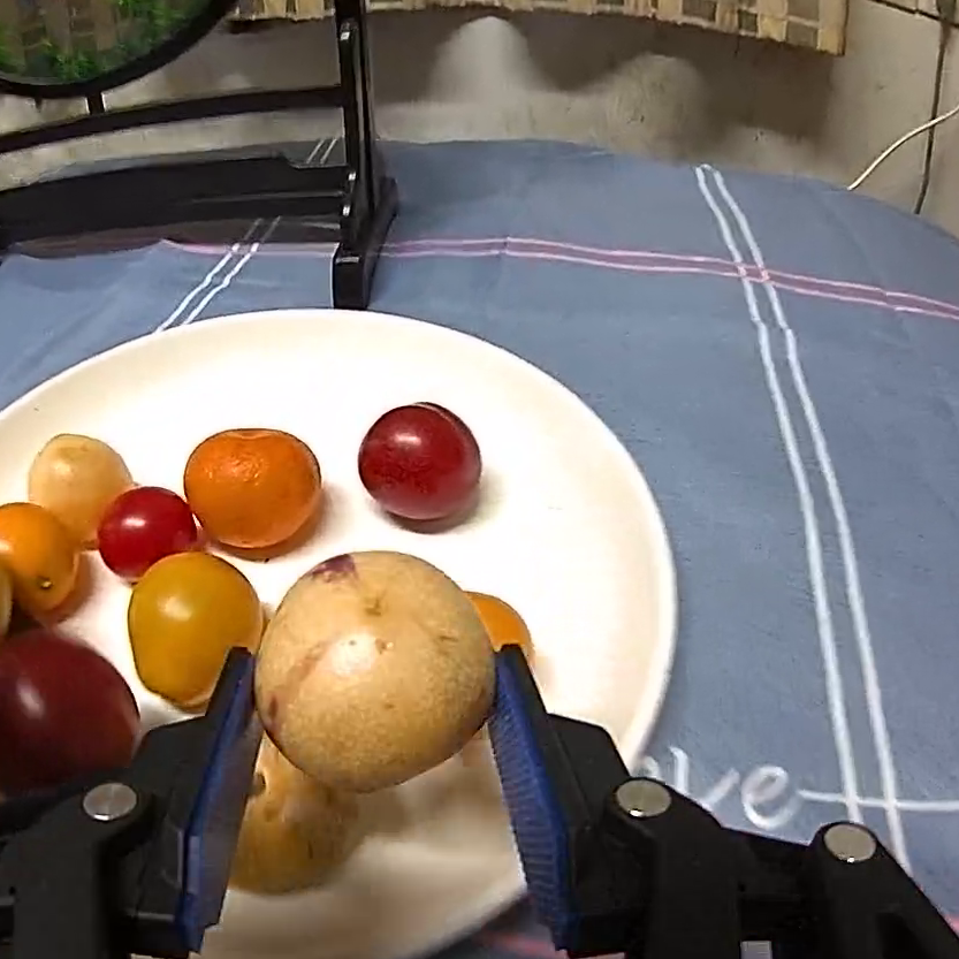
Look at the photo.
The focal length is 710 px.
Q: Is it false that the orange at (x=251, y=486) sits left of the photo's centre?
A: no
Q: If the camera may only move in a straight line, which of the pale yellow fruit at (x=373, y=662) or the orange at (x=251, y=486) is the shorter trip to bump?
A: the pale yellow fruit
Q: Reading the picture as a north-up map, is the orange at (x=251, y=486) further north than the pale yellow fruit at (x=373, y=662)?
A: yes
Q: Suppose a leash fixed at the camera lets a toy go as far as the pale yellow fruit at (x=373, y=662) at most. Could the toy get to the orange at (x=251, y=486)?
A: no
